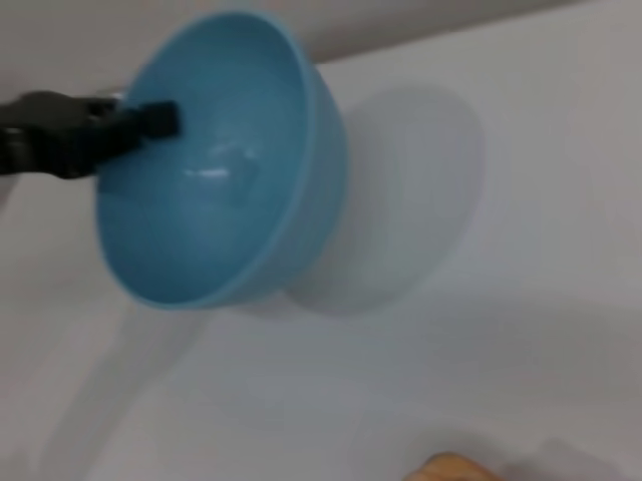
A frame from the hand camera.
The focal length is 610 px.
(1) the depth at the spot at pixel <600, 257>? Tell me briefly.
Solution: Maybe 29.1 centimetres.
(2) camera to the bowl at <216, 180> distance pls
Tell me briefly.
Solution: 39.3 centimetres from the camera.
(3) the depth at the spot at pixel <479, 320>? Tell me briefly.
Solution: Around 31.0 centimetres.
(4) In this picture, how far from the camera is the spot at pixel <254, 365>? Tell me briefly.
Solution: Somewhere near 38.0 centimetres.
(5) Compute the depth of the spot at pixel <49, 385> in camera coordinates. Tell me briefly.
Solution: Maybe 49.5 centimetres.
(6) Give me the depth of the spot at pixel <67, 217>. Tell me briefly.
Solution: 62.2 centimetres from the camera.
(7) Estimate how far from the lens the spot at pixel <182, 201> is. Tell me briefly.
Solution: About 39.0 centimetres.
(8) How far apart, point to point, are the spot at pixel <141, 35> and the bowl at <216, 180>? Tell me briefly.
Solution: Roughly 23.8 centimetres in a straight line.
